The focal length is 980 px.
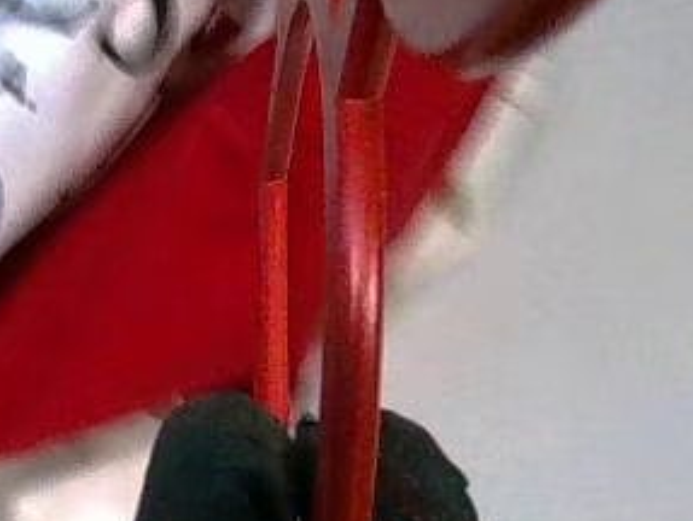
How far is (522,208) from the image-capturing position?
0.463m

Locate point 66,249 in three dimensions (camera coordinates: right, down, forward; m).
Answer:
(-0.066, -0.003, 0.224)

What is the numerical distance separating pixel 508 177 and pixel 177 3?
0.279 metres

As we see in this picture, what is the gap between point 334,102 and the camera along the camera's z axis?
0.241 feet

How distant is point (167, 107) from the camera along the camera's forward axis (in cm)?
23.7

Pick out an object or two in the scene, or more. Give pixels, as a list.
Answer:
- red wire hanger [348, 338]

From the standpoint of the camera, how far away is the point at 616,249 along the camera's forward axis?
474 millimetres

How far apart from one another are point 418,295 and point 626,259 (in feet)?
0.406

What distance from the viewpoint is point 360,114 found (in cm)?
7.2

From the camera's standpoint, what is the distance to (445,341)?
39.0 cm

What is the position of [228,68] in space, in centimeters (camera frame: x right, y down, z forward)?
(-3.0, -4.7, 24.3)

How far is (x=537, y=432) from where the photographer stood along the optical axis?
38.1cm

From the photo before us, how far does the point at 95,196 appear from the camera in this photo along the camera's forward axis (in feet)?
0.748

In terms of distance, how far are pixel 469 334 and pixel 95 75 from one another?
0.226 metres
